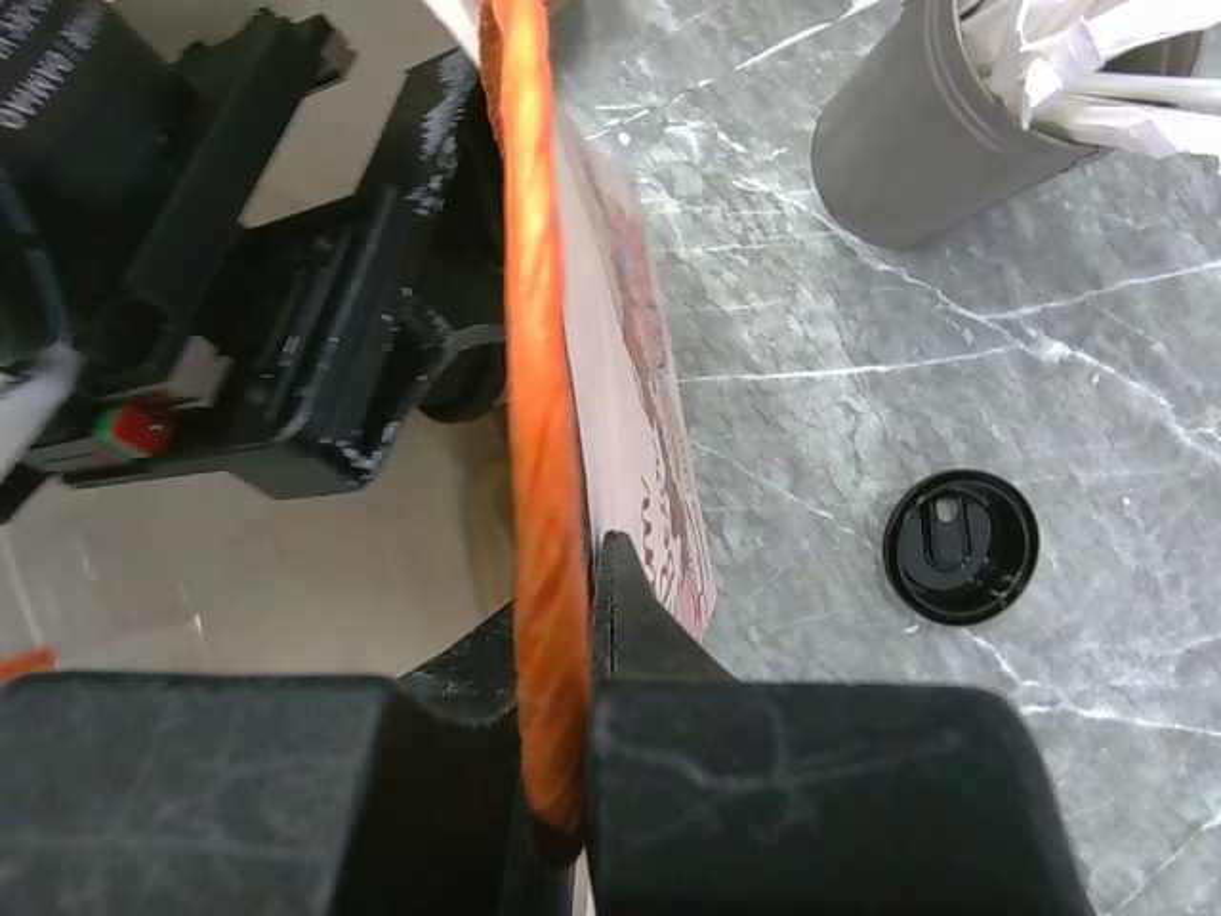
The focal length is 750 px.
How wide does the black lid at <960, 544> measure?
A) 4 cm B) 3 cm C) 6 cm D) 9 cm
D
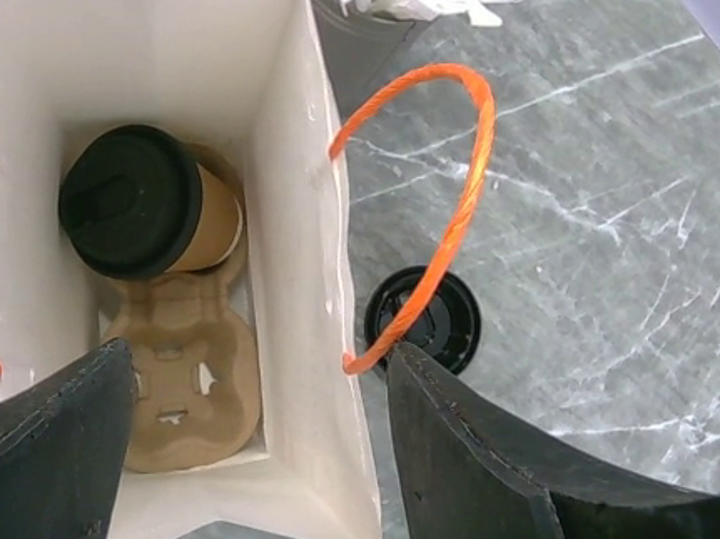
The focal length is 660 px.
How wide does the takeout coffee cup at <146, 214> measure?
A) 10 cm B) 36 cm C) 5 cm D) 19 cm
A
